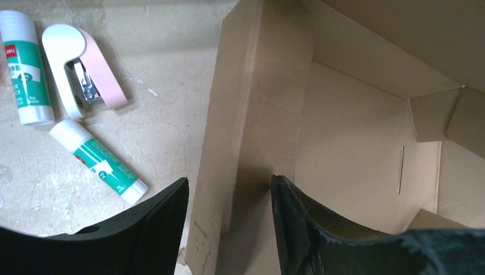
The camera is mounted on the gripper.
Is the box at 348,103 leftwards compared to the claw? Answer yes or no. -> no
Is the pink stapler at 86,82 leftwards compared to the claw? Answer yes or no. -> yes
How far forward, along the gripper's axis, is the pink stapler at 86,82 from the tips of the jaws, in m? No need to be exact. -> 0.07 m
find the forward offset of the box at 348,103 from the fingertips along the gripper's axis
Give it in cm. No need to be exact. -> 11 cm
